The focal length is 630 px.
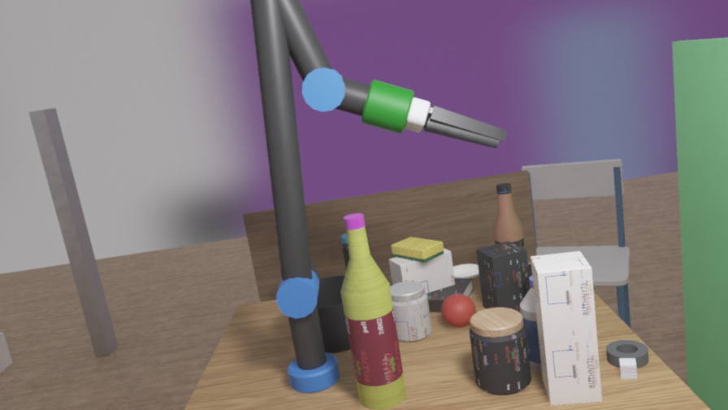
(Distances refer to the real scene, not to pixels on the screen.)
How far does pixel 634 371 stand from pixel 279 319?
746mm

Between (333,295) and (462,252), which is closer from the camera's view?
(333,295)

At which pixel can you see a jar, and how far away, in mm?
(500, 351), 934 mm

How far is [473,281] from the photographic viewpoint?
1.438 meters

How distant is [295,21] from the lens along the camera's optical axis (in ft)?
3.105

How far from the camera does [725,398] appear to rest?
1.397 metres

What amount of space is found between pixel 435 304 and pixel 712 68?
726 mm

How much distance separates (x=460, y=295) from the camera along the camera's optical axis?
1.206m

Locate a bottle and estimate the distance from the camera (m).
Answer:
(370, 324), 0.941 m

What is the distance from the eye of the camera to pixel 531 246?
1783mm

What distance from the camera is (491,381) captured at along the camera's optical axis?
95.3 cm

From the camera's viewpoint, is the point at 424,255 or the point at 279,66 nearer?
the point at 279,66

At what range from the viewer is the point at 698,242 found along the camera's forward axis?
1.416 metres

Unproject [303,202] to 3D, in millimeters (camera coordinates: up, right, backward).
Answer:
(3, -98, -1016)

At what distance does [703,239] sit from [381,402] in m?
0.868

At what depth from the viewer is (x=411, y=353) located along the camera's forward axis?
113.8 cm

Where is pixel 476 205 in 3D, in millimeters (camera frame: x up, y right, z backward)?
(-1, 314, -1757)

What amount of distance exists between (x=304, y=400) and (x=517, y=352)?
14.00 inches

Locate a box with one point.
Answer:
[425,272]

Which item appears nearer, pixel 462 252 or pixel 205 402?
pixel 205 402
